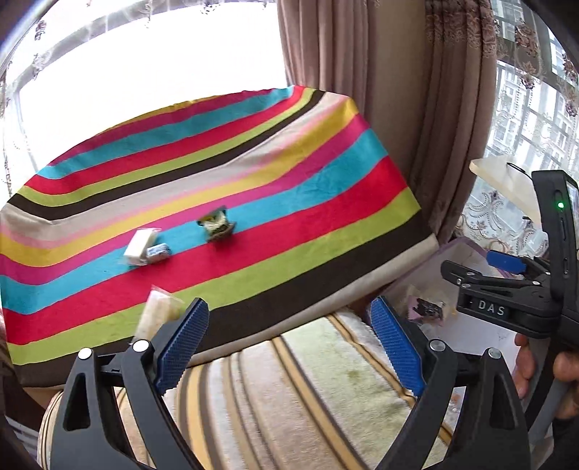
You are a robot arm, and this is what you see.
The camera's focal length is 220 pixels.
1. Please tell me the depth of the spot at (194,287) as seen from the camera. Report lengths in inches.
10.1 inches, roughly.
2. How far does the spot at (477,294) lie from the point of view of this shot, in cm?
I'd estimate 10.9 centimeters.
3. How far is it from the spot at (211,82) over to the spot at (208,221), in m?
About 0.495 meters, straight-line.
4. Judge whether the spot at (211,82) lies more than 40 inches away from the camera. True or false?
False.
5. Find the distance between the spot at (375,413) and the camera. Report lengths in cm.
Close to 11.1 centimeters.
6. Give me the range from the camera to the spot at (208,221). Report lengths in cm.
Approximately 32.6 centimeters.
